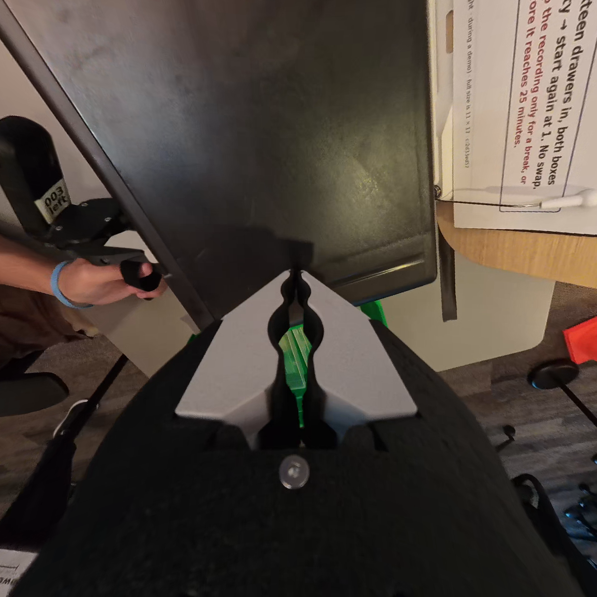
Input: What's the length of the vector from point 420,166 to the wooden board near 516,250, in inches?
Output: roughly 5.5 inches
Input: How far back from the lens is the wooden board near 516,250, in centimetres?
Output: 20.1 centimetres.
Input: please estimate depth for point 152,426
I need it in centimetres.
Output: Looks like 6.1 centimetres.
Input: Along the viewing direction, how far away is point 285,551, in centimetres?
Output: Looks like 4.0 centimetres.
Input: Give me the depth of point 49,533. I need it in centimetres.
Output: It's 53.7 centimetres away.
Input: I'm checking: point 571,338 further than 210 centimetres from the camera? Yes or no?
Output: no
